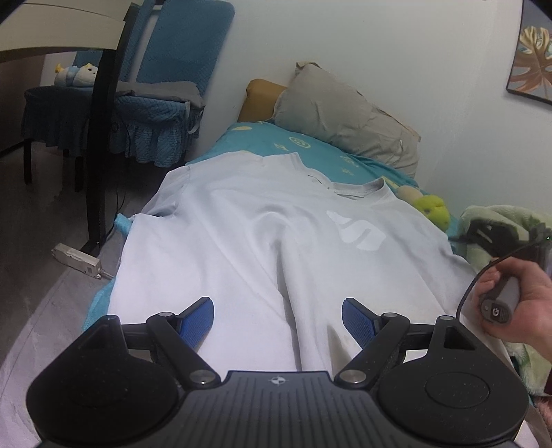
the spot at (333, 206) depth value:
355 millimetres
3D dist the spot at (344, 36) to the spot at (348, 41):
34 millimetres
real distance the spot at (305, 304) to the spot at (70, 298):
628 millimetres
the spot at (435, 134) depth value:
1141 millimetres
